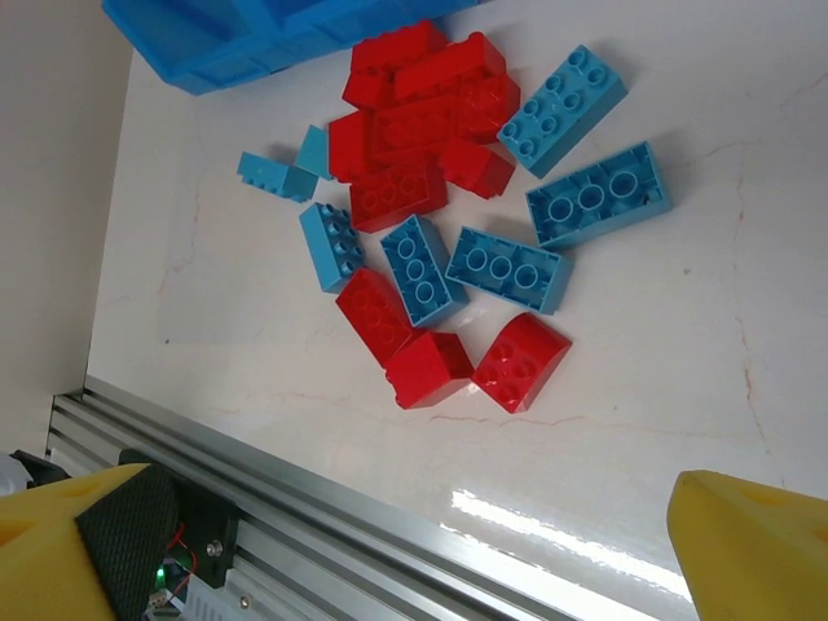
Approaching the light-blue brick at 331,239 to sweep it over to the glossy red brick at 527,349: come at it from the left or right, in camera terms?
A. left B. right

A

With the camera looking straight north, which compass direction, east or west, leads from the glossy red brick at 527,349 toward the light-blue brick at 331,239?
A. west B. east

A

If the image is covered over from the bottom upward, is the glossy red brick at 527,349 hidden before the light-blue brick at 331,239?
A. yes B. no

A

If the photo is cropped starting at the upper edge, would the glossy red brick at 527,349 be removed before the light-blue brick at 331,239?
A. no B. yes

A

